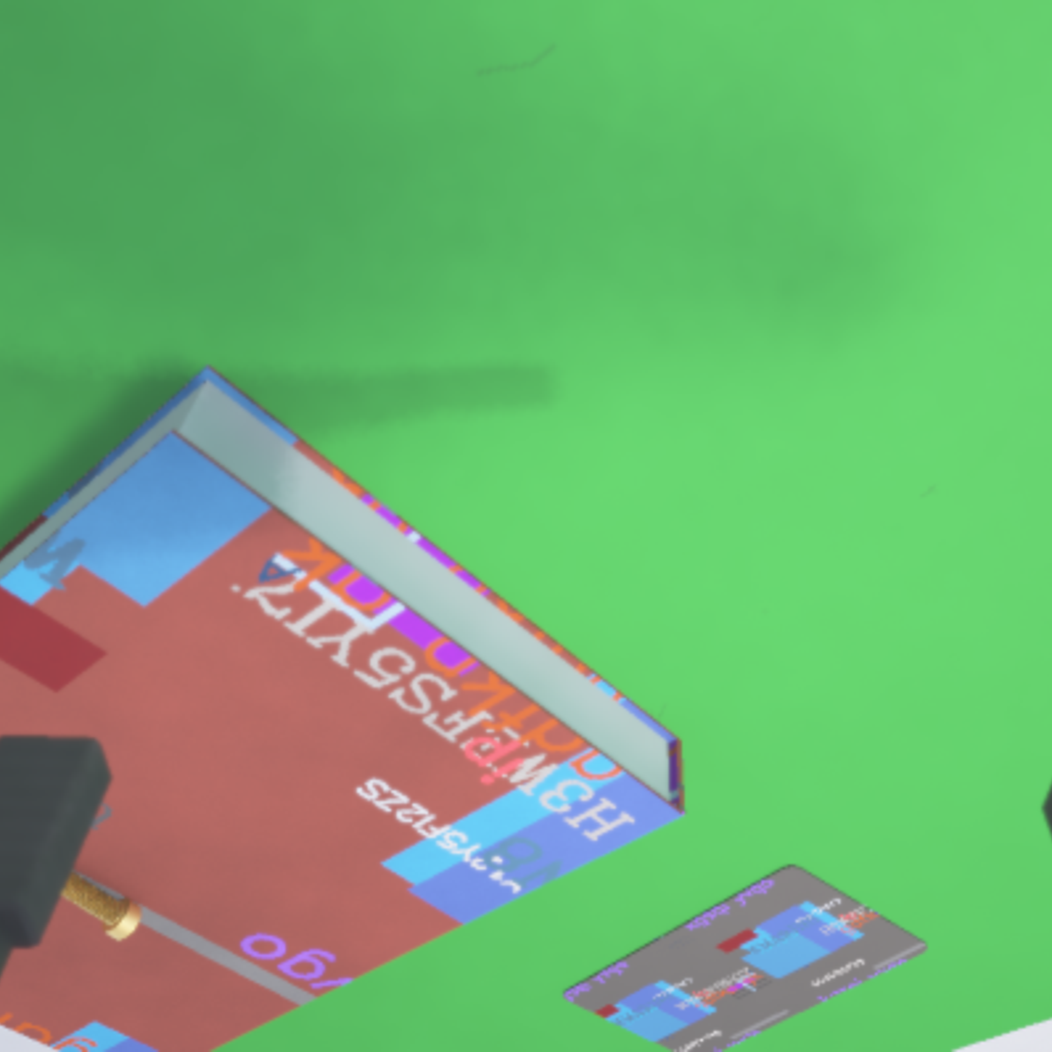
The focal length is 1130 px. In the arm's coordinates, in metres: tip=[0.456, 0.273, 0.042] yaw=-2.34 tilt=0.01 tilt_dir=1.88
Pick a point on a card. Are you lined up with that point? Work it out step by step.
Card: at (746, 963)
Where the gripper would land: (596, 340)
Error right in the picture ≈ 0.044 m
Error up in the picture ≈ -0.191 m
Picture right, in the arm's axes = (cos(yaw), sin(yaw)) = (cos(-2.34), sin(-2.34)) = (-0.696, -0.718)
Picture up, in the arm's axes = (-sin(yaw), cos(yaw)) = (0.718, -0.696)
Move = error right × picture right + error up × picture up = 0.044 × (-0.696, -0.718) + (-0.191) × (0.718, -0.696) = (-0.168, 0.101) m
New position = tip + move = (0.456, 0.273) + (-0.168, 0.101) = (0.288, 0.374) m
Length of the move = √((-0.168)² + 0.101²) = 0.196 m
Lined up (within 0.02 m)? 0.196 ≥ 0.02, so no
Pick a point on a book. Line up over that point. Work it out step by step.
Book: at (236, 733)
Where the gripper would land: (596, 340)
Error right in the picture ≈ -0.068 m
Error up in the picture ≈ -0.080 m
Picture right, in the arm's axes = (cos(yaw), sin(yaw)) = (cos(-2.34), sin(-2.34)) = (-0.696, -0.718)
Picture up, in the arm's axes = (-sin(yaw), cos(yaw)) = (0.718, -0.696)
Move = error right × picture right + error up × picture up = -0.068 × (-0.696, -0.718) + (-0.080) × (0.718, -0.696) = (-0.010, 0.105) m
New position = tip + move = (0.456, 0.273) + (-0.010, 0.105) = (0.446, 0.378) m
Length of the move = √((-0.010)² + 0.105²) = 0.105 m
Lined up to begin with (within 0.02 m)? 0.105 ≥ 0.02, so no
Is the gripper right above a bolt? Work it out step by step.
Bolt: at (104, 907)
Where the gripper would land: (596, 340)
Error right in the picture ≈ -0.103 m
Error up in the picture ≈ -0.133 m
Picture right, in the arm's axes = (cos(yaw), sin(yaw)) = (cos(-2.34), sin(-2.34)) = (-0.696, -0.718)
Picture up, in the arm's axes = (-sin(yaw), cos(yaw)) = (0.718, -0.696)
Move = error right × picture right + error up × picture up = -0.103 × (-0.696, -0.718) + (-0.133) × (0.718, -0.696) = (-0.024, 0.167) m
New position = tip + move = (0.456, 0.273) + (-0.024, 0.167) = (0.432, 0.440) m
Length of the move = √((-0.024)² + 0.167²) = 0.169 m
Lined up (within 0.02 m)? 0.169 ≥ 0.02, so no
